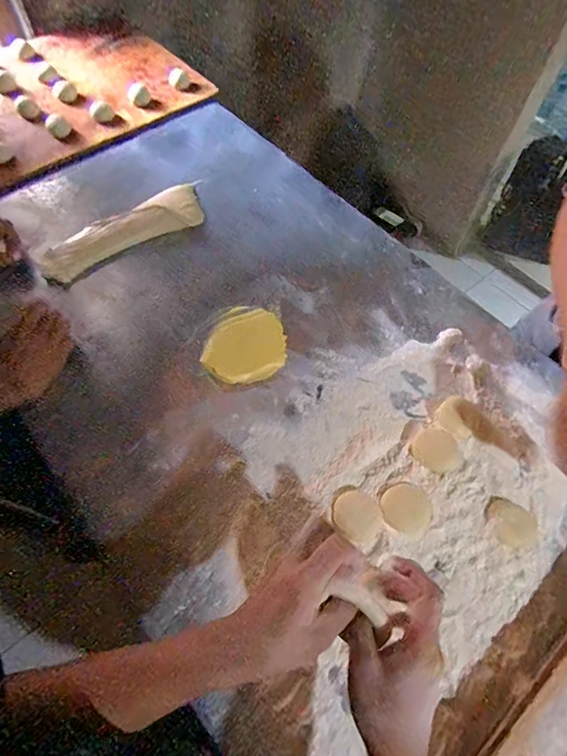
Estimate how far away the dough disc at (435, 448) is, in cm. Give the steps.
Endpoints: (408, 450), (460, 450)
Real span ≈ 6.6 cm
Apparent span = 460 - 408 = 52 px
Focal length ≈ 430 px
Distance from the camera = focal length · real span / apparent span = 430 · 6.6 / 52 = 54.6 cm
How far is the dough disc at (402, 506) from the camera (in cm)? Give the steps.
Endpoints: (405, 482), (405, 535)
Real span ≈ 6.4 cm
Apparent span = 535 - 482 = 53 px
Distance from the camera = focal length · real span / apparent span = 430 · 6.4 / 53 = 51.9 cm
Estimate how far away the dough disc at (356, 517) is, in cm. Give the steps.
Endpoints: (357, 488), (357, 546)
Real span ≈ 6.9 cm
Apparent span = 546 - 488 = 58 px
Distance from the camera = focal length · real span / apparent span = 430 · 6.9 / 58 = 51.2 cm
